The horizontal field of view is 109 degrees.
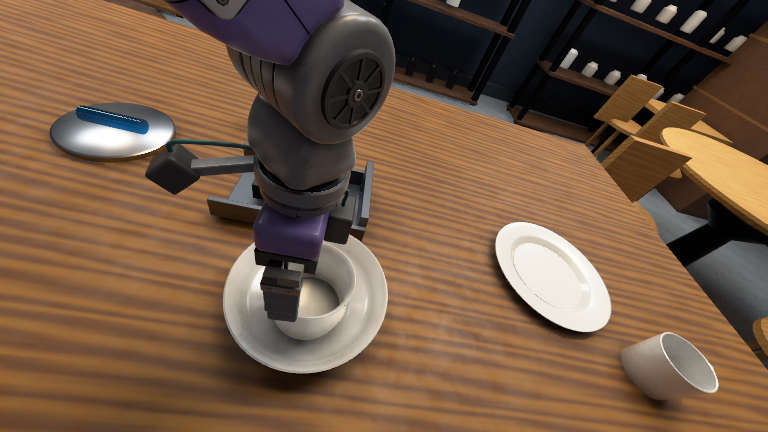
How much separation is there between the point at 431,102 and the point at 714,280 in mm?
2782

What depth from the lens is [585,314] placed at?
0.540 meters

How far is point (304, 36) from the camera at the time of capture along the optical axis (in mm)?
112

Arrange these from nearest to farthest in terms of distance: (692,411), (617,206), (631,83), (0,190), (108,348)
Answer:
(108,348) < (0,190) < (692,411) < (617,206) < (631,83)

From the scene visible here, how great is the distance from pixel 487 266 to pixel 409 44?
326.9 cm

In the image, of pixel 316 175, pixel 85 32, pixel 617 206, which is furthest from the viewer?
pixel 617 206

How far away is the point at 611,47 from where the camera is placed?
121.92 inches

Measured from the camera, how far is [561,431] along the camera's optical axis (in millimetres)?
403

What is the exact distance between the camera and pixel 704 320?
0.651 metres

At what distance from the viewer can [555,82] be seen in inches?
133.36

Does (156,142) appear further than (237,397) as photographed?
Yes

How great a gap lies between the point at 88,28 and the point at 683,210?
4.280 m

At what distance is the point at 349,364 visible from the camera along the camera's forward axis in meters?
0.385

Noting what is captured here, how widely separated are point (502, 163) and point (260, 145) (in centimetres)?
84.4

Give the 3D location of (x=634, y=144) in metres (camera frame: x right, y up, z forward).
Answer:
(1.084, 0.310, 1.208)

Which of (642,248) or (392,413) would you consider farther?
(642,248)

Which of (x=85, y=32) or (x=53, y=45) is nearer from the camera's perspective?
(x=53, y=45)

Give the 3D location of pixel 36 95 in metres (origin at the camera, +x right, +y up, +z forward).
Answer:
(-0.678, 0.235, 0.545)

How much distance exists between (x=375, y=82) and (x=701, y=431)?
75.3 cm

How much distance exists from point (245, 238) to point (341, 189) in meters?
0.335

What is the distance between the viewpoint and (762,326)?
119.0cm

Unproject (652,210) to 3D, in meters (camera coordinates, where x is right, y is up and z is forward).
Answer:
(2.553, 0.052, 2.653)

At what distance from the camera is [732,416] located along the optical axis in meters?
0.500
